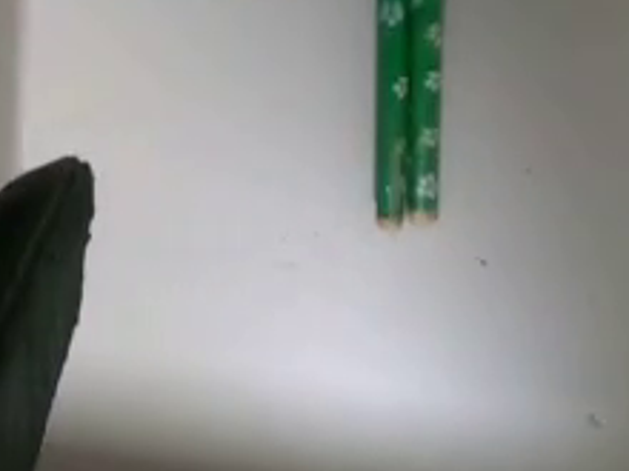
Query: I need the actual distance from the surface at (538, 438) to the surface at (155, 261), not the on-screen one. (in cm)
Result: Approx. 10.4 centimetres
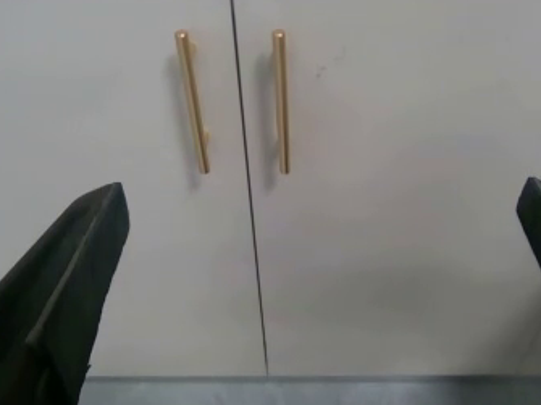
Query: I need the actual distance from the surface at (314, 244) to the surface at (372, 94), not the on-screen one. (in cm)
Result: Approx. 19.5 centimetres
